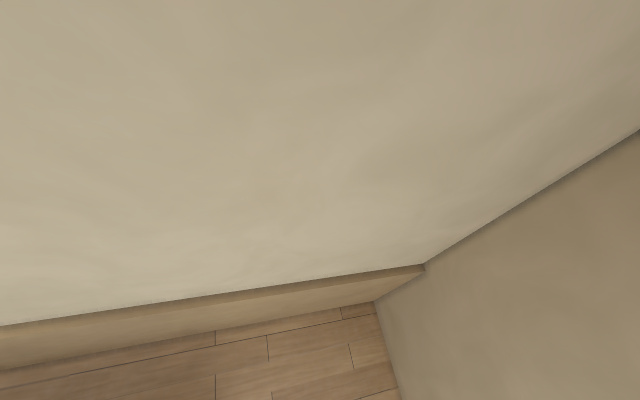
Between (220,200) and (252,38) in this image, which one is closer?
(252,38)

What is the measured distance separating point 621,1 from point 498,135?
0.279 metres

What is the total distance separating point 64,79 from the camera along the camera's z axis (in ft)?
1.095

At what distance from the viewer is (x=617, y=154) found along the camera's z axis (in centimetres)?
79.8

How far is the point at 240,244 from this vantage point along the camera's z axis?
0.868 meters

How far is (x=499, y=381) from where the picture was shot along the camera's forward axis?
1212mm

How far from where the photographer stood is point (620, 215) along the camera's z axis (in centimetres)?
79.9

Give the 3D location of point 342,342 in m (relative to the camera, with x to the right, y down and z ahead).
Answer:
(0.181, 1.144, 2.108)

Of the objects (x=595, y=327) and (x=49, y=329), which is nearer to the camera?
(x=595, y=327)

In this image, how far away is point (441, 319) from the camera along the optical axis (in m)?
1.548

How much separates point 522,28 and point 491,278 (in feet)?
3.750

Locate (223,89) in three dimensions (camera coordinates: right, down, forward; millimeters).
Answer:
(-143, -164, 389)

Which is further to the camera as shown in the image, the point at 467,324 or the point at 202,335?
the point at 202,335

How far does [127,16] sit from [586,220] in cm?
127.9

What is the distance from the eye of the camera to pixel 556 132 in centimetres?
67.6

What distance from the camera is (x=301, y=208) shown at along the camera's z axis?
0.745 metres

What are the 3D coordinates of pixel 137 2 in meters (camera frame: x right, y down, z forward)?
(-0.197, -0.213, 0.283)

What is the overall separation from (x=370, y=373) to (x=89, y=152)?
2.276 m

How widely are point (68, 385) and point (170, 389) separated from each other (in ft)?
1.941

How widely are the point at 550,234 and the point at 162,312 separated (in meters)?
1.658

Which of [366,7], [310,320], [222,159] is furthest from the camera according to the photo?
[310,320]

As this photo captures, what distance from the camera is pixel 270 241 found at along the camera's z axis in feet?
2.944

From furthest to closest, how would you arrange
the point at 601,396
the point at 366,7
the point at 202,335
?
the point at 202,335 → the point at 601,396 → the point at 366,7
